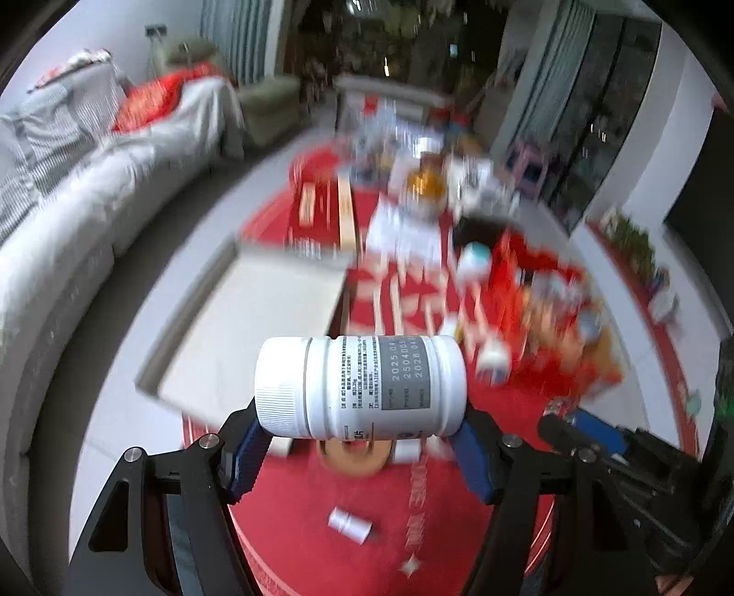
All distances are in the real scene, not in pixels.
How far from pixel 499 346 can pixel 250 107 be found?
68.15 inches

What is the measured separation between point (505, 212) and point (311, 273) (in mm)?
441

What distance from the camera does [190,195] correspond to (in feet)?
3.974

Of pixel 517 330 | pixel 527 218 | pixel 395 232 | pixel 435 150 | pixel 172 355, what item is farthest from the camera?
pixel 527 218

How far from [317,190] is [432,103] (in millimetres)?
1558

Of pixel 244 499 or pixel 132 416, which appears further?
pixel 132 416

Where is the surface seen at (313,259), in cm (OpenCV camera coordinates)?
(-7.4, -8.5, 43.3)

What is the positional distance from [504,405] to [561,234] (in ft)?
7.043

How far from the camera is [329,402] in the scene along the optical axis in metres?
0.083

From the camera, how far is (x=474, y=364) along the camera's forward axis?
1.320ft

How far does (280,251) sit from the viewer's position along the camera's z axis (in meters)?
0.432

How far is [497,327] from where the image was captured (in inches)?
17.68

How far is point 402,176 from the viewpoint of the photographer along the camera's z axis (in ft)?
2.012

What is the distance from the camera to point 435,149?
642mm

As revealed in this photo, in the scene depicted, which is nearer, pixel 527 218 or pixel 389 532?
pixel 389 532

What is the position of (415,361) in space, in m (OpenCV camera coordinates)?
(0.017, 0.015, 0.086)

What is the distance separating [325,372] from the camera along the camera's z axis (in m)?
0.086

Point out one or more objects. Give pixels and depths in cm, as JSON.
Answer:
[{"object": "white bottle", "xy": [362, 385], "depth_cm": 8.3}, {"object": "red desk", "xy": [293, 532], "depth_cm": 23.0}]
